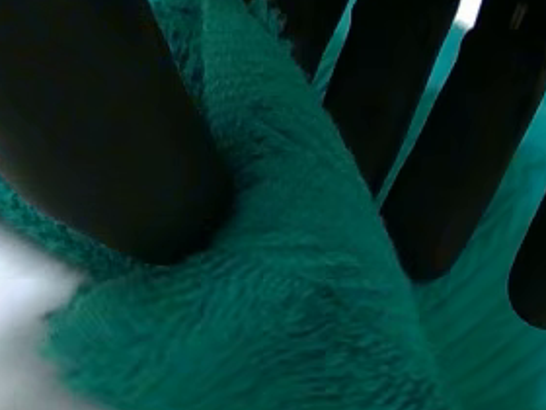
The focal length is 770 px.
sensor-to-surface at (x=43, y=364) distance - 12.6 cm
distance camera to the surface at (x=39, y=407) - 12.0 cm
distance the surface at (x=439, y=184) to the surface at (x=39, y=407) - 7.5 cm
